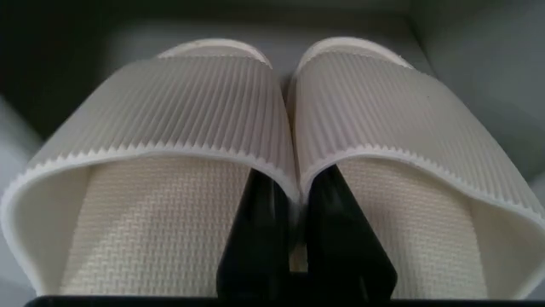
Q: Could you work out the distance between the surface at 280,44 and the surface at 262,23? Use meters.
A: They're about 0.031 meters apart.
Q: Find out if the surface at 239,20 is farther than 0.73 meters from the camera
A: No.
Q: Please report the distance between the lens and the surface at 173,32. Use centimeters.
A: 31.9 centimeters.
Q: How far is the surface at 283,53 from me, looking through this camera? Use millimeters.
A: Its depth is about 317 millimeters.
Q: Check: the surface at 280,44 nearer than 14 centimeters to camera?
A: No.
